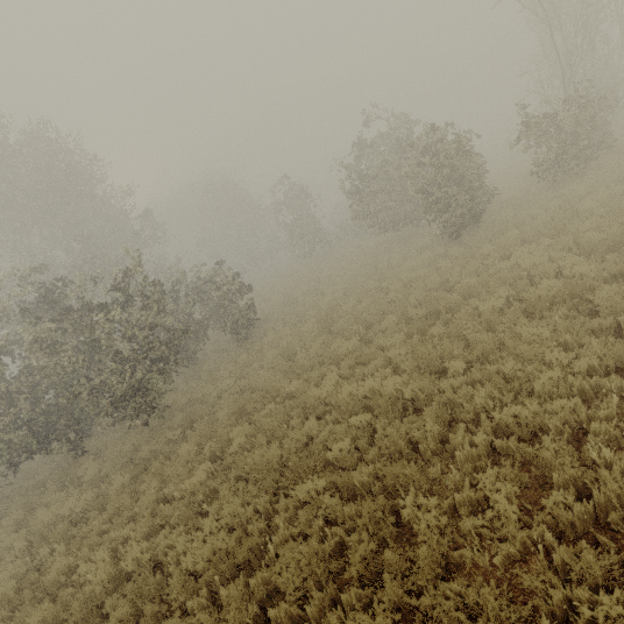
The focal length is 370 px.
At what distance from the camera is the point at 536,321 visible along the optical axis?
741 cm

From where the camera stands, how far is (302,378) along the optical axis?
11.0 meters

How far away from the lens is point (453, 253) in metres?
14.2

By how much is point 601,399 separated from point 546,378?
0.76 metres

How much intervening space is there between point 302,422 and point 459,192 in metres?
11.9

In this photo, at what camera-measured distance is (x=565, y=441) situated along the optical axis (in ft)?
16.3

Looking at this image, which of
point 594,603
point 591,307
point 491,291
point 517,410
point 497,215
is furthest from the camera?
point 497,215

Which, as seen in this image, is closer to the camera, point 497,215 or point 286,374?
point 286,374

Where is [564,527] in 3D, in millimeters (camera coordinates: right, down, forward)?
(2780, 2391, 3994)

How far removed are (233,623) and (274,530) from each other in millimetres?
1300

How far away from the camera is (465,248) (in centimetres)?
1536

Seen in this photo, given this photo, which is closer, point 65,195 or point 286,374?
point 286,374

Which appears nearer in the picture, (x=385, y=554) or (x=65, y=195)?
(x=385, y=554)

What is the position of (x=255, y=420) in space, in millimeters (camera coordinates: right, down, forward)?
(-1522, 2960, 9925)

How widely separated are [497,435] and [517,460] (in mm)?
571

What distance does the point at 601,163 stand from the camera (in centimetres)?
1535

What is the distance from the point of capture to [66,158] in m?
23.1

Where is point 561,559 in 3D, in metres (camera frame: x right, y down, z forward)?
(2.57, 2.55, 3.71)

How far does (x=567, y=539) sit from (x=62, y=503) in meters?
12.3

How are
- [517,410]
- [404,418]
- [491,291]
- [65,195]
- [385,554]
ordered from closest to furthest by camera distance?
[385,554] < [517,410] < [404,418] < [491,291] < [65,195]

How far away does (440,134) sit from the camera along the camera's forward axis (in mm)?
15226
